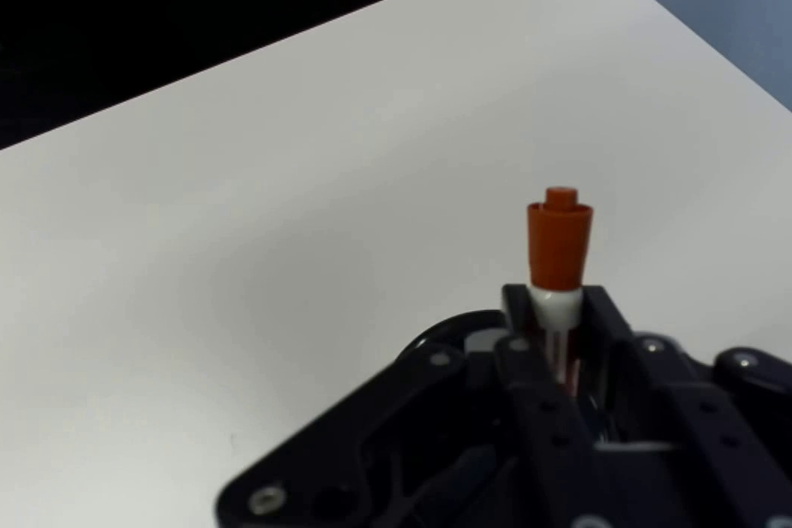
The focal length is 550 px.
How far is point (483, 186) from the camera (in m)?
0.374
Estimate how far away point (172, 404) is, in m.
0.301
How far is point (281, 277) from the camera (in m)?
0.338
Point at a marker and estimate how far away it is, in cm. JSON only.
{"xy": [558, 217], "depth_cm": 15.1}
